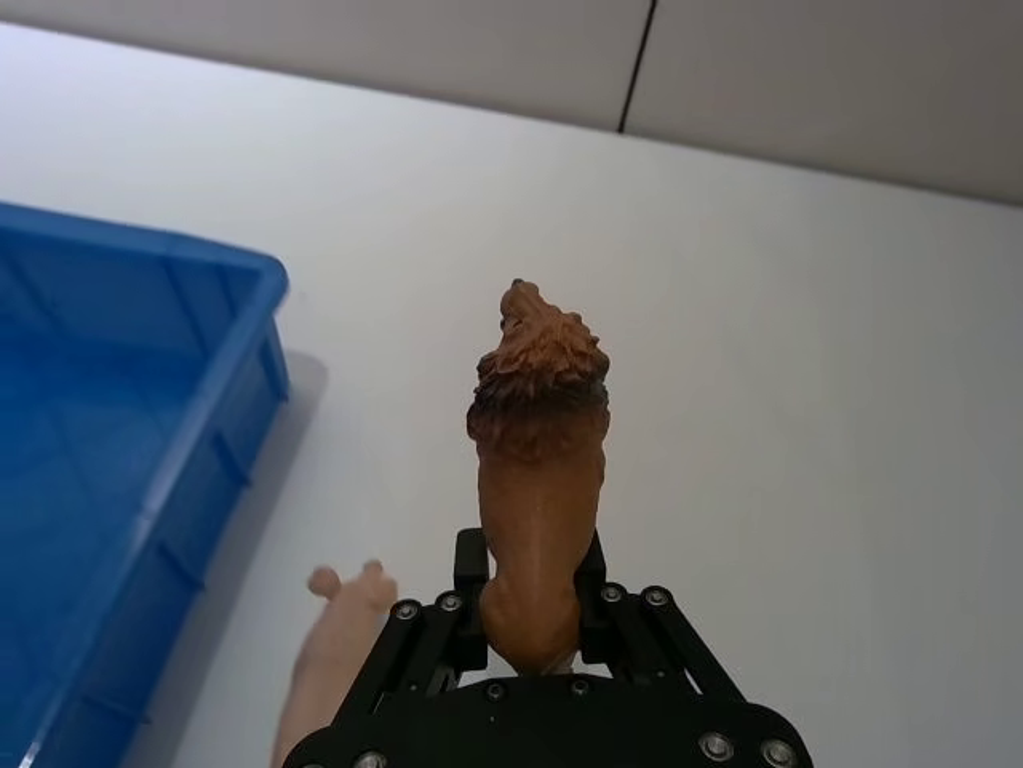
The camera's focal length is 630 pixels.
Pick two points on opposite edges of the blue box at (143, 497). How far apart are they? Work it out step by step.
Real size: about 18.9 cm
Edges: (143, 229), (143, 719)
Apparent size = 719 - 229 = 490 px
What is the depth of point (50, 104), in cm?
41.6
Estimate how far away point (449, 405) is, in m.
0.32
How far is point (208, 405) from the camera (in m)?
0.22
